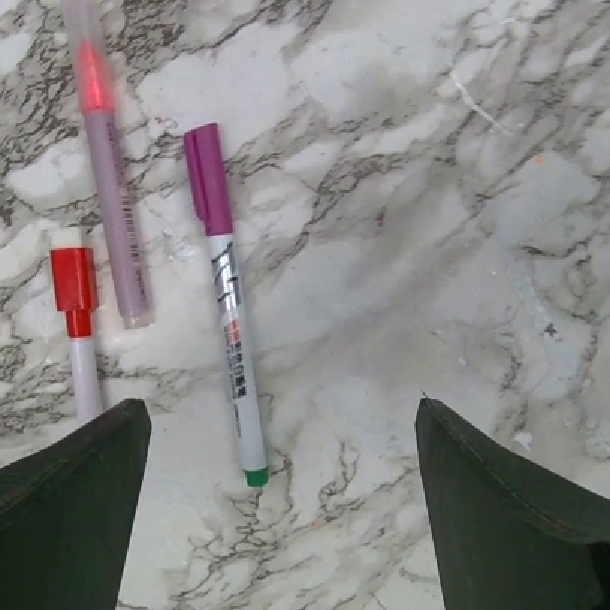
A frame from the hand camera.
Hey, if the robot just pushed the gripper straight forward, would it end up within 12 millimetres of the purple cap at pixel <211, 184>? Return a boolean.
false

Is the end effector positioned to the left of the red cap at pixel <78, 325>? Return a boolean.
false

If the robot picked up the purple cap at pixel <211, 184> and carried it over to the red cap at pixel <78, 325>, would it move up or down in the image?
down

